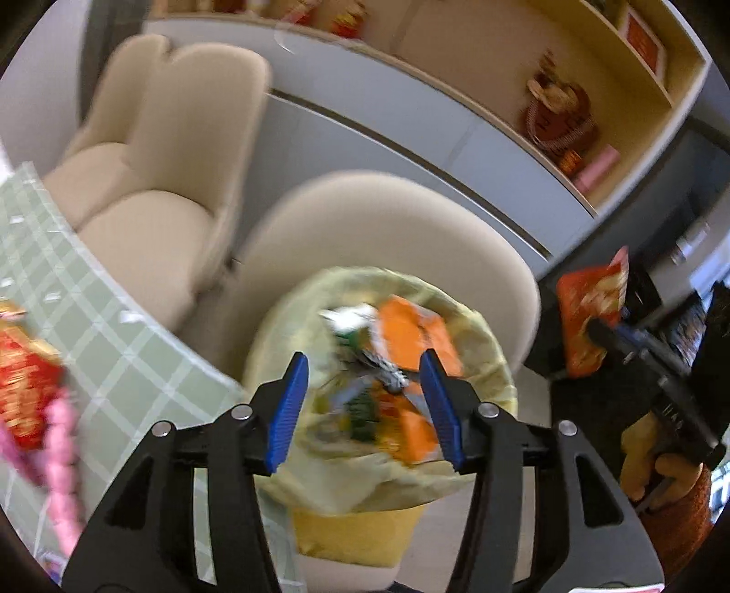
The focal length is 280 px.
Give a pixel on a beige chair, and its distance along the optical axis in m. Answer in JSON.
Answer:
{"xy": [388, 219], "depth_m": 0.265}

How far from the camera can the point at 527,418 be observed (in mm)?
1324

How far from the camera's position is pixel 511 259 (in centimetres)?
29.6

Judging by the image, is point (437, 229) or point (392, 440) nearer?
point (392, 440)

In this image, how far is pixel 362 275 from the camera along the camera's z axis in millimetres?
272

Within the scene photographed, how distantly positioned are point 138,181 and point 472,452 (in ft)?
3.186

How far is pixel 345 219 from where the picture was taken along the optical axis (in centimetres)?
25.5

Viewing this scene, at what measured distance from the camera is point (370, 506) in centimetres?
15.9

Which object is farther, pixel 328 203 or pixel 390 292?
pixel 390 292

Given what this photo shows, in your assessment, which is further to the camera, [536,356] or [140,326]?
[536,356]

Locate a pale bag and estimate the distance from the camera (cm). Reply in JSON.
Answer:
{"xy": [475, 329], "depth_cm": 28.9}

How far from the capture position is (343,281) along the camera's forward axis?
254 mm

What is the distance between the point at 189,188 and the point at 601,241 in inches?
99.92

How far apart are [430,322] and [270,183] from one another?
2.470ft

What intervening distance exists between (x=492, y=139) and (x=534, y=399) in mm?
1587

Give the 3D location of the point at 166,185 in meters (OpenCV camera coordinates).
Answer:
(-0.599, -0.324, 0.657)

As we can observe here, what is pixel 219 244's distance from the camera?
60.8 centimetres

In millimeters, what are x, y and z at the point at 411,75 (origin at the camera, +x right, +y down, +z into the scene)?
(114, -497, 499)

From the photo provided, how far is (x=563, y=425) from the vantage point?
61 millimetres
